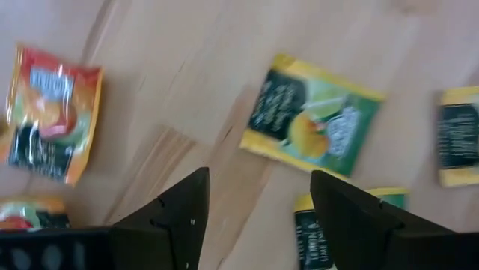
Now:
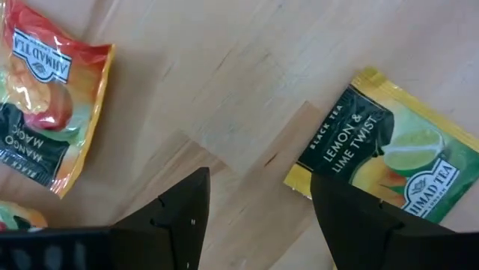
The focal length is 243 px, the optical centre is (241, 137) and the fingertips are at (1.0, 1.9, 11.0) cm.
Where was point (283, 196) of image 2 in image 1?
[243, 157]
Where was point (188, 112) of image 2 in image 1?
[163, 108]
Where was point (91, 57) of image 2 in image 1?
[87, 78]
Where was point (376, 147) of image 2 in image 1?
[298, 106]
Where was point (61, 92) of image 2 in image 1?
[67, 107]
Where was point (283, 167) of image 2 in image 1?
[238, 134]
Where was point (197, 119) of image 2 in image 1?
[170, 111]
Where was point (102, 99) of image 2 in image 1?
[97, 107]
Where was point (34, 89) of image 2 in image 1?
[47, 109]
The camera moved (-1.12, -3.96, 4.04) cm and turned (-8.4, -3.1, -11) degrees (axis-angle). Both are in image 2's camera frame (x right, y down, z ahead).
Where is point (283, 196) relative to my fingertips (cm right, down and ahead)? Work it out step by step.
Same point in image 1: (243, 157)
Lens distortion: small
With the camera's turn undone = (243, 157) rotated by (8.4, 3.1, 11) degrees = (256, 123)
Shift in y = 123 - 196 = -73 px
Pixels from centre = 123 - 137 = -14 px
Depth = (focal length * move down - pixels from centre * move ahead) / shift = (243 * (-3.96) - (-14) * 4.04) / (-73) = (-962.28 - (-56.56)) / (-73) = -905.72 / (-73) = 12.4 cm
Right of the camera = (x - centre x) * depth / focal length = (283 - 241) * 12.4 / 243 = 2.1 cm
Down from the camera = (y - centre y) * depth / focal length = (196 - 137) * 12.4 / 243 = 3.0 cm
Offset = (right, down, depth) - fingertips = (2.1, 3.0, 12.4) - (1.0, 1.9, 11.0) = (1.1, 1.1, 1.4) cm
Between the fingers? maybe
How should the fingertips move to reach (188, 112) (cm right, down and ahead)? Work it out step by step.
Same point in image 1: (163, 108)
Lens distortion: small
With the camera's turn undone = (163, 108) rotated by (8.4, 3.1, 11) degrees = (185, 58)
Shift in y = 58 - 112 = -54 px
Pixels from centre = 58 - 137 = -79 px
Depth = (focal length * move down - pixels from centre * move ahead) / shift = (243 * (-3.96) - (-79) * 4.04) / (-54) = (-962.28 - (-319.16)) / (-54) = -643.12 / (-54) = 11.9 cm
Right of the camera = (x - centre x) * depth / focal length = (188 - 241) * 11.9 / 243 = -2.6 cm
Down from the camera = (y - centre y) * depth / focal length = (112 - 137) * 11.9 / 243 = -1.2 cm
Offset = (right, down, depth) - fingertips = (-2.6, -1.2, 11.9) - (1.0, 1.9, 11.0) = (-3.6, -3.1, 0.9) cm
Between the fingers? no
